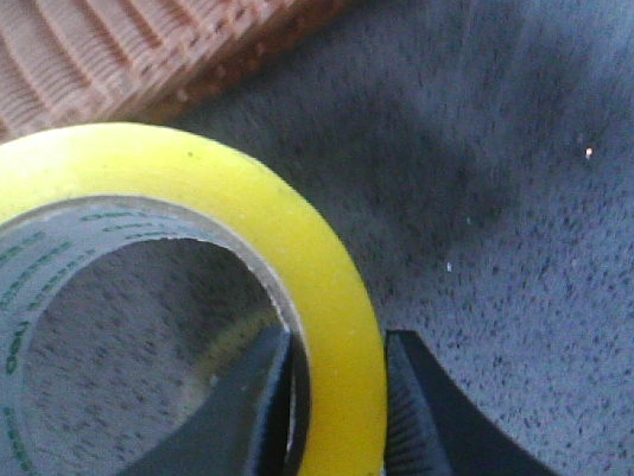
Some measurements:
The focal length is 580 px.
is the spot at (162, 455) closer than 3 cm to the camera no
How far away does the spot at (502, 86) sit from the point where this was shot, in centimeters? 27.0 cm
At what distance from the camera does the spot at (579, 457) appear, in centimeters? 21.6 cm
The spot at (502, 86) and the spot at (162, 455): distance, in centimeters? 24.5 cm
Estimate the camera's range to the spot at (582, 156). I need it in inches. 9.9 in
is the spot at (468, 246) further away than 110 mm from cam yes
